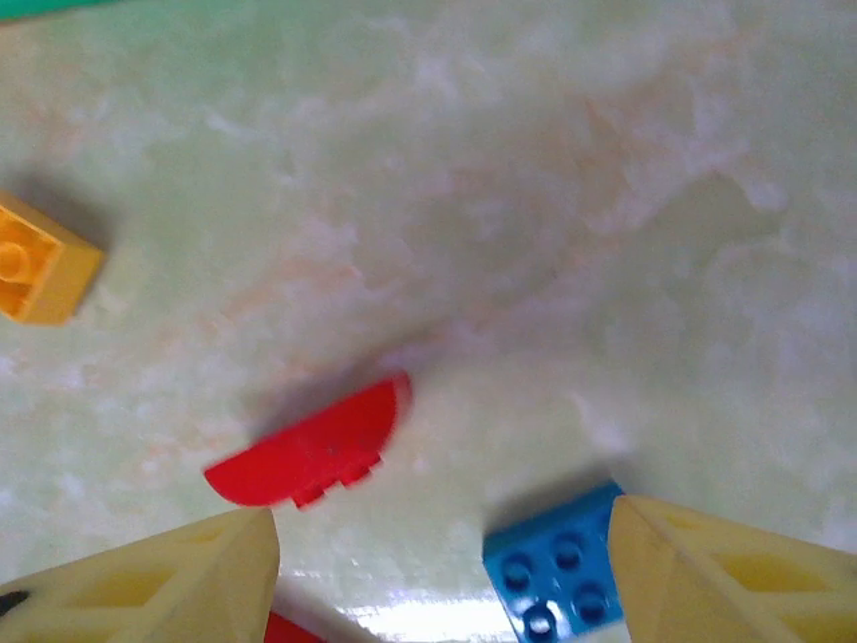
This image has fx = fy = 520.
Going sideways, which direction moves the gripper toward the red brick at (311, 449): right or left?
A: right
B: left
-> B
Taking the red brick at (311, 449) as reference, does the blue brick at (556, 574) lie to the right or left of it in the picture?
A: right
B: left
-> A
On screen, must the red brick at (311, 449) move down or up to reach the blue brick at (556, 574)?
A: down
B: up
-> A
